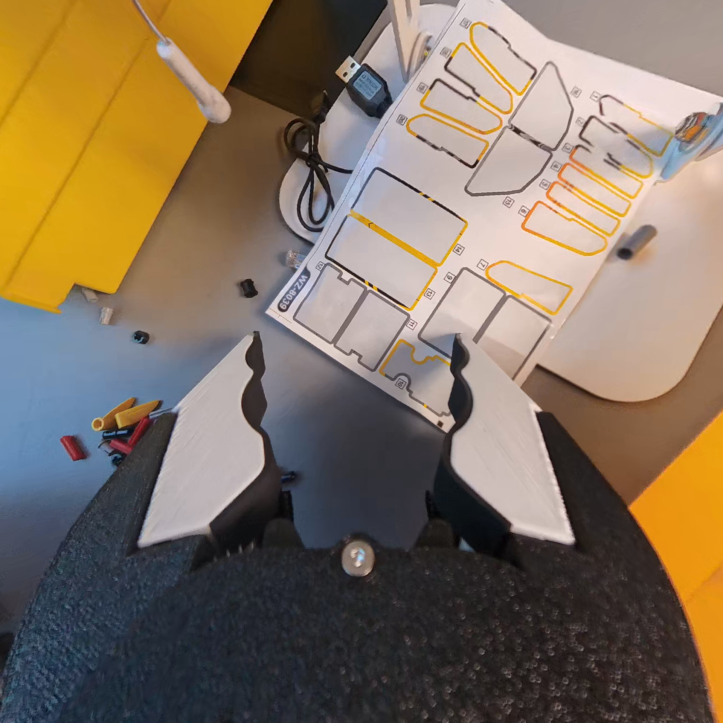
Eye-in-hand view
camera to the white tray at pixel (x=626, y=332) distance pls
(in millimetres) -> Approximately 143 millimetres.
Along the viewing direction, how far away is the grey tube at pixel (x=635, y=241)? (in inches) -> Around 5.7 inches.
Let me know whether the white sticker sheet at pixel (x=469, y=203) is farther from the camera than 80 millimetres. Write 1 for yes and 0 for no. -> 1
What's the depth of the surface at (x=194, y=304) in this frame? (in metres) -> Somewhere near 0.178 metres.
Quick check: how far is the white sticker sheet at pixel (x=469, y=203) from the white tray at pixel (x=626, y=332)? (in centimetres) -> 9.7 centimetres
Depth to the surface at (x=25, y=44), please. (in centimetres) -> Roughly 10.8 centimetres.
